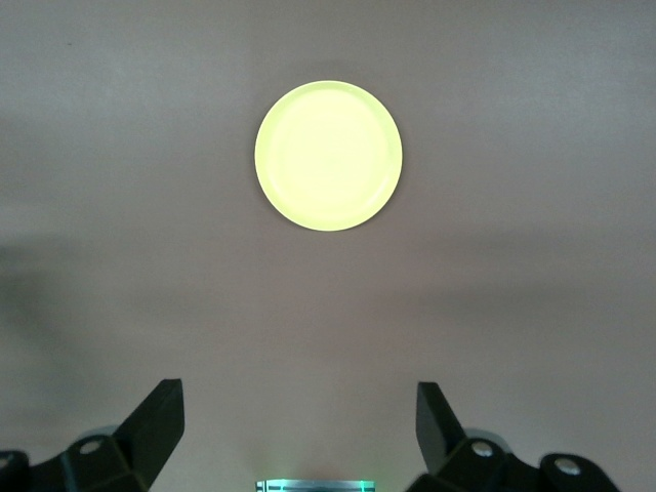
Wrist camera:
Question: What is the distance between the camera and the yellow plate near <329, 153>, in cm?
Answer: 51.0 cm

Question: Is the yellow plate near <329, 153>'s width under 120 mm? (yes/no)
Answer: no

